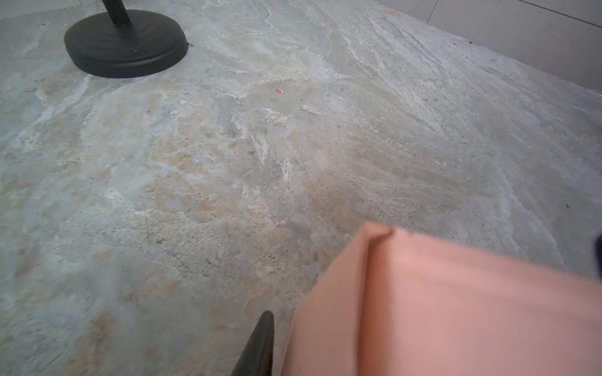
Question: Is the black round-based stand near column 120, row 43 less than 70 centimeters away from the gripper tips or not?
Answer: yes

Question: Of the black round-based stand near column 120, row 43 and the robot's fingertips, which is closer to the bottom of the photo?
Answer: the robot's fingertips

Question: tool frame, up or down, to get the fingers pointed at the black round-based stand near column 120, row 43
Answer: up

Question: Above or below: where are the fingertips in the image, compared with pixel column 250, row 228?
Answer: below

